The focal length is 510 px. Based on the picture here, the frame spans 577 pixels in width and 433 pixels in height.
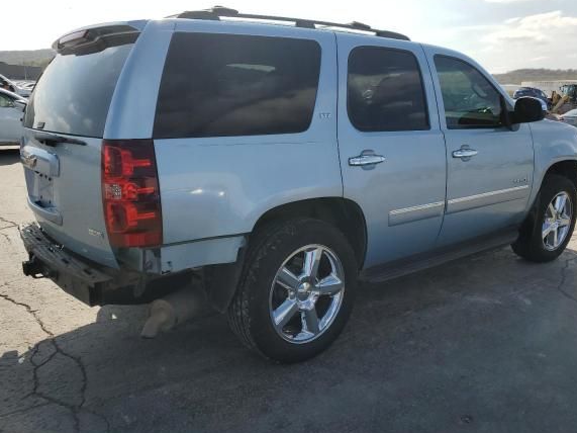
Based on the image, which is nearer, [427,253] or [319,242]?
[319,242]

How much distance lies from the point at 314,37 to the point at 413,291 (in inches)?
91.9

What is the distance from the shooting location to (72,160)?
2.72 metres

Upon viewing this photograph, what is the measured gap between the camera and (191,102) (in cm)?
262

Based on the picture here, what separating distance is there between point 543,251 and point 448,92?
2.11 meters

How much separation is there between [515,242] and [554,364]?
2.05 metres

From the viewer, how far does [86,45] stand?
2917 millimetres

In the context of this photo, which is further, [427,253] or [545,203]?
[545,203]

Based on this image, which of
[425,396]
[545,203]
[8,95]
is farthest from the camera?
[8,95]

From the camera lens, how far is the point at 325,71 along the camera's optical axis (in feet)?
10.4

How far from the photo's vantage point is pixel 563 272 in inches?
196

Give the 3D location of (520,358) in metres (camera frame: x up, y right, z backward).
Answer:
(-0.92, 1.50, -3.33)

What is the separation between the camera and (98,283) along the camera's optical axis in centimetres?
270

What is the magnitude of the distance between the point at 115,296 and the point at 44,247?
67 cm

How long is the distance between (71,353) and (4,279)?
1604mm

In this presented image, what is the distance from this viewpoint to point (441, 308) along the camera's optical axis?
410 centimetres

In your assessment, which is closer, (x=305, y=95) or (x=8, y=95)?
(x=305, y=95)

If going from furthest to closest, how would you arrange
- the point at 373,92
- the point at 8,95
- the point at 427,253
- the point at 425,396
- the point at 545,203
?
the point at 8,95 → the point at 545,203 → the point at 427,253 → the point at 373,92 → the point at 425,396

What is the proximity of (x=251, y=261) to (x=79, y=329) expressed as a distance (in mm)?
1563

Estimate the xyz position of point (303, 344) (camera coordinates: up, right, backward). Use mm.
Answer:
(-798, 94, -3196)

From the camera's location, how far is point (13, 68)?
5854 centimetres

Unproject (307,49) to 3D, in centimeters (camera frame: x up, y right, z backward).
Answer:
(101, 12, -311)

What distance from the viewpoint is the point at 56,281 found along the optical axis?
302 centimetres
